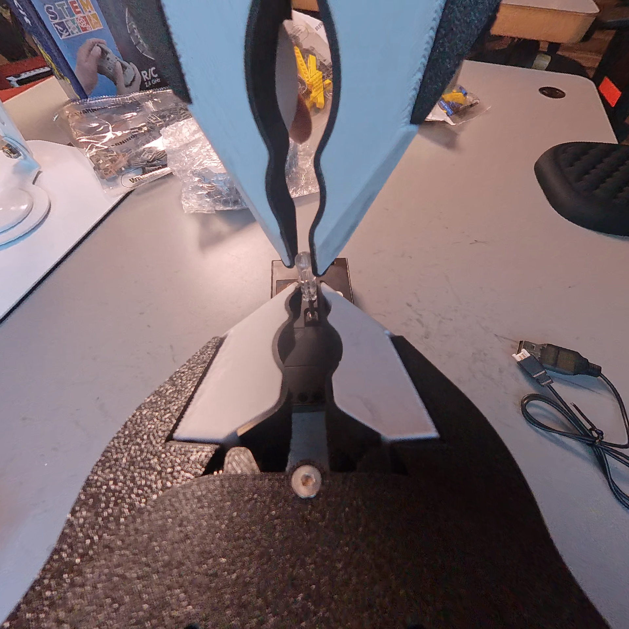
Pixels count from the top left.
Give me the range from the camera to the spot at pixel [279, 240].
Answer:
0.105 m from the camera.
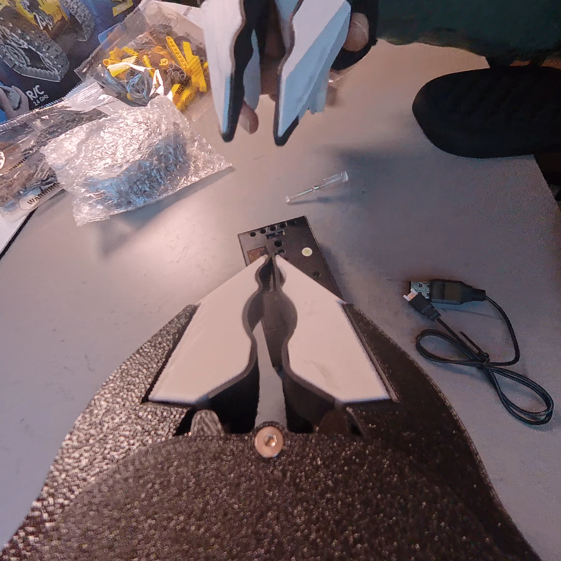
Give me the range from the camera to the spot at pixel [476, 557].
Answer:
0.038 m from the camera.
